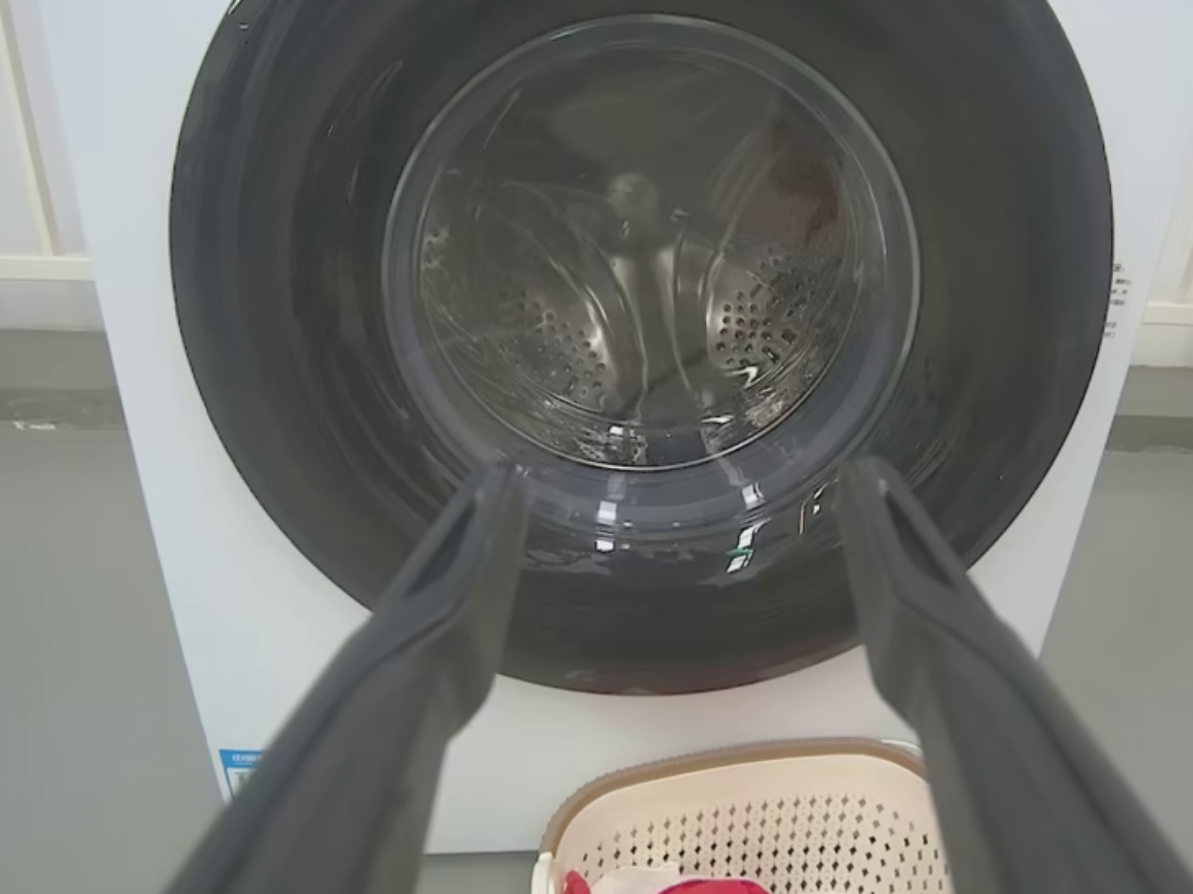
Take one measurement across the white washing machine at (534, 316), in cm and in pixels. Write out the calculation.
Actual size: about 57.3 cm
Edges: (105, 316), (1138, 316)
Apparent size = 1138 - 105 = 1033 px
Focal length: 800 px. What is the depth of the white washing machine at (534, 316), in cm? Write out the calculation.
Depth = focal length * actual size / apparent size = 800 * 57.3 / 1033 = 44.4 cm
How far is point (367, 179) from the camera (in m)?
0.409
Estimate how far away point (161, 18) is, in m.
0.357
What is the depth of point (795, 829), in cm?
59.9
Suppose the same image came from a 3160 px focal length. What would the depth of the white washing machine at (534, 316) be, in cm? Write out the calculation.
Depth = focal length * actual size / apparent size = 3160 * 57.3 / 1033 = 175.3 cm
